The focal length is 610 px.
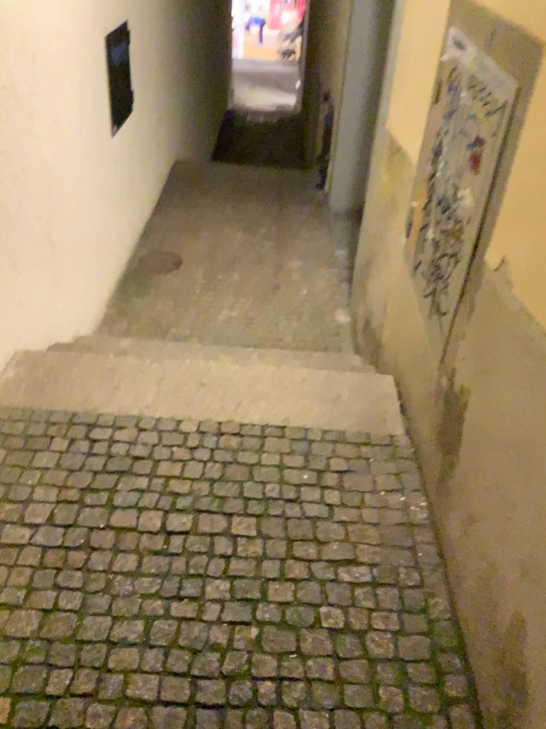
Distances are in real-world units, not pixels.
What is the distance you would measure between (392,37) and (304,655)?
8.46 ft

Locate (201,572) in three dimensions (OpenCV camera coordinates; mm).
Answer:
(-170, 524, 1475)

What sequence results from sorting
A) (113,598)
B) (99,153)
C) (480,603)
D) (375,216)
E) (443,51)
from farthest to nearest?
(99,153) > (375,216) > (443,51) > (113,598) > (480,603)

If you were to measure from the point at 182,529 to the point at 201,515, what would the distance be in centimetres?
7

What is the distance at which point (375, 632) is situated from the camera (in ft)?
4.47

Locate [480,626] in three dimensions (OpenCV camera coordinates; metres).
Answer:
(0.43, 0.56, 1.26)

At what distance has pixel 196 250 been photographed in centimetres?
420

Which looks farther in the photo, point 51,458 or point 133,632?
point 51,458

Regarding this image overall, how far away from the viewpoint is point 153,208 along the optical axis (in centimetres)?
468

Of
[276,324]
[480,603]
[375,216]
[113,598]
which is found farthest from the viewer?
[276,324]

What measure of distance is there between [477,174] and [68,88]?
6.25 feet

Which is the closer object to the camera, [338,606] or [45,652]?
[45,652]

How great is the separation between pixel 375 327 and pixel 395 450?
975 millimetres

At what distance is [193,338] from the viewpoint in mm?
3238

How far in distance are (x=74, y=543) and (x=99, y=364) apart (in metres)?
0.90

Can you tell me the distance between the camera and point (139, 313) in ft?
11.3

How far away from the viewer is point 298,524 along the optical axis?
64.1 inches

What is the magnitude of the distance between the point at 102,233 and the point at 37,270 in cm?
96

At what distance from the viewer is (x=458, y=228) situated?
1.54 m

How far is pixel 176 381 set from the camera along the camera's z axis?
2164mm

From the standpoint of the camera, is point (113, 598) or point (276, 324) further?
point (276, 324)

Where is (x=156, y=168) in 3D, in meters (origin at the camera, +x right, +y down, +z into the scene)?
(-0.89, -1.46, 4.69)

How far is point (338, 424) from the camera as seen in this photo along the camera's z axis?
1.99m
